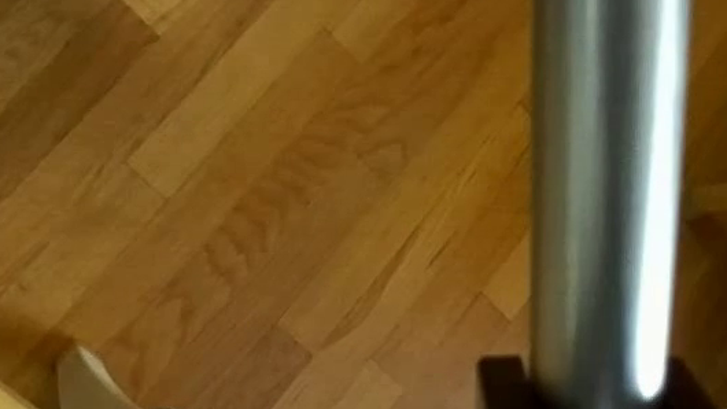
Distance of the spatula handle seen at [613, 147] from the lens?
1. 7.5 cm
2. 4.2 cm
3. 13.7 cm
3
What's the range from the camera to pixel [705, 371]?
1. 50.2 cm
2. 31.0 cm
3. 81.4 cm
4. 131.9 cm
4
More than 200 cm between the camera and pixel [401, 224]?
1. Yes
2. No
2
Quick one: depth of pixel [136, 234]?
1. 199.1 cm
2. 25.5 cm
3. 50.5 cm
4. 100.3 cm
4
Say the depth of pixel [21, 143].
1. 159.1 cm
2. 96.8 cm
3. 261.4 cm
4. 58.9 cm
2
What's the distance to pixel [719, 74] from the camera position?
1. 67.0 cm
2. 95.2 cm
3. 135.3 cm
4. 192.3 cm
3
